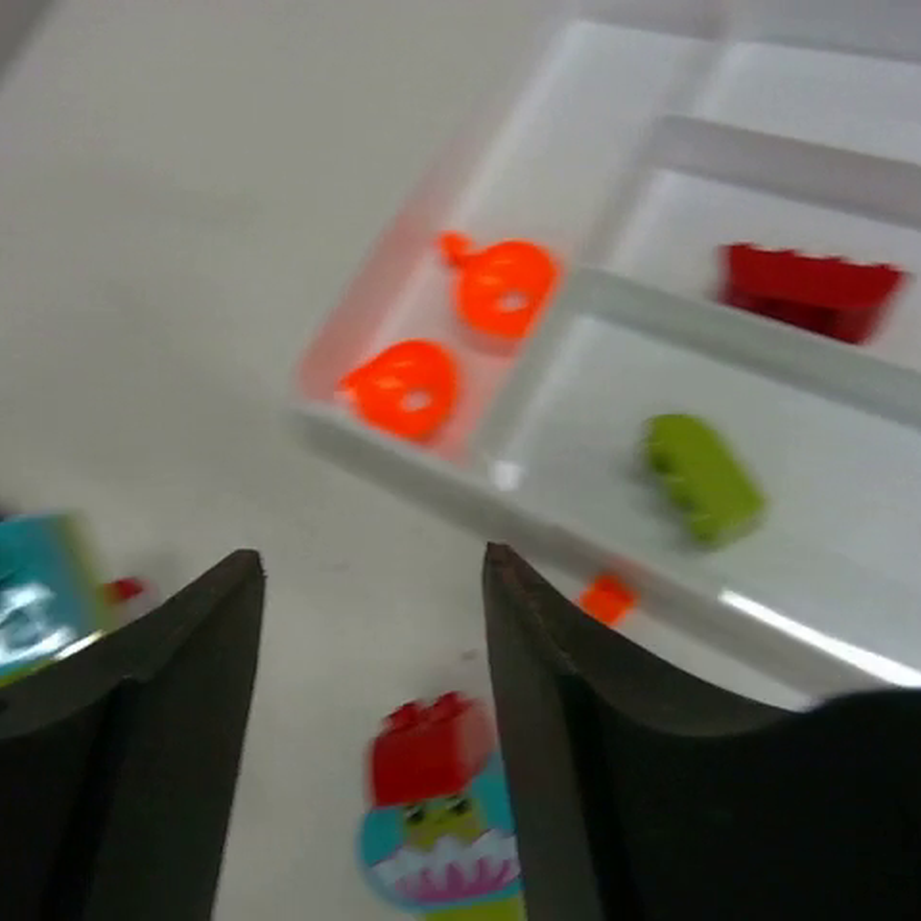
### Give the straight-line distance between the white tray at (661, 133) and the tool tip.
A. 11 in
B. 1 in
C. 3 in
D. 5 in
A.

